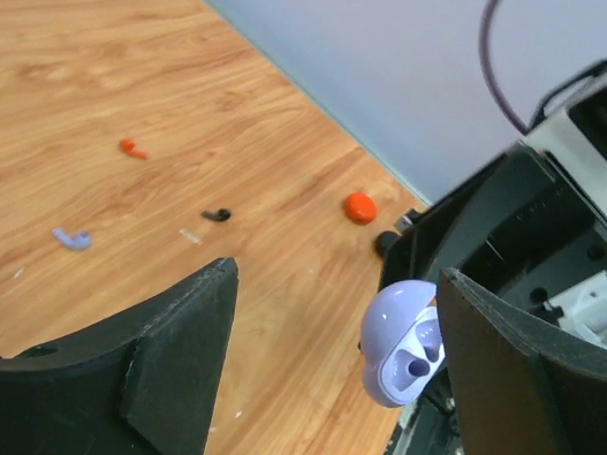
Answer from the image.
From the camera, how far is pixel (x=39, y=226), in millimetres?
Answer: roughly 416mm
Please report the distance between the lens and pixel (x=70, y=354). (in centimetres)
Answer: roughly 7.5cm
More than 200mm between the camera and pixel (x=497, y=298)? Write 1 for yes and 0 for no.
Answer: 0
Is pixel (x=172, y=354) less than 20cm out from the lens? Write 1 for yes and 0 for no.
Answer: 1
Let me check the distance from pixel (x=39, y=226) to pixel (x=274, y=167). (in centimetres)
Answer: roughly 29.5cm
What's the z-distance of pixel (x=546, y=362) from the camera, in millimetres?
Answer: roughly 71mm
